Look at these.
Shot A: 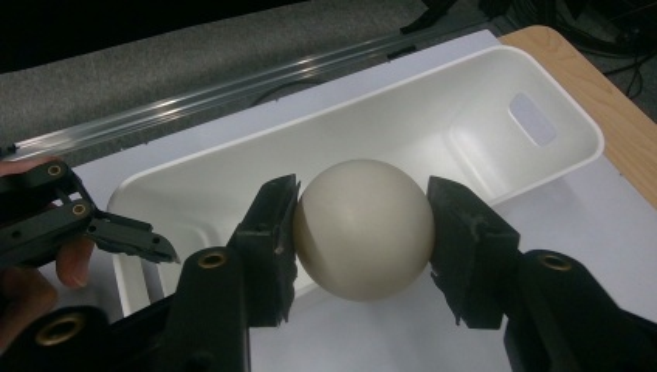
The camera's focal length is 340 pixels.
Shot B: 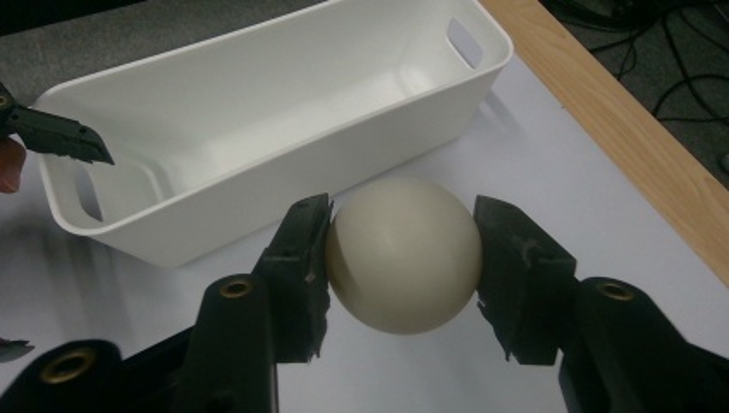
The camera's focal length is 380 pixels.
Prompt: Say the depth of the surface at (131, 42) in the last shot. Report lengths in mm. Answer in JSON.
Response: {"estimate_mm": 1181}

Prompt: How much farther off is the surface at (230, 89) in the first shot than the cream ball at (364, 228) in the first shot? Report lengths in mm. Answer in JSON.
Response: {"estimate_mm": 1095}

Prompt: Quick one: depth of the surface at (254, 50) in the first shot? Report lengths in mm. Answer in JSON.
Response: {"estimate_mm": 1243}

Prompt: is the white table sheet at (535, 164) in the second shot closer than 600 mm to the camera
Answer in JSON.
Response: {"estimate": true}

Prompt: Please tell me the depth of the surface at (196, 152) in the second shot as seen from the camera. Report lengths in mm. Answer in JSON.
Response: {"estimate_mm": 297}

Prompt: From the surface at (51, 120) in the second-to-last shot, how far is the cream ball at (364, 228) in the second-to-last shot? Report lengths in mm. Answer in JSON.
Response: {"estimate_mm": 1414}

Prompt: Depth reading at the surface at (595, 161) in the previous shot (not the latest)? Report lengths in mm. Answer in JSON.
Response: {"estimate_mm": 300}

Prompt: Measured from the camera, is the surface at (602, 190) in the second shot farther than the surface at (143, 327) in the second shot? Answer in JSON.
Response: {"estimate": true}

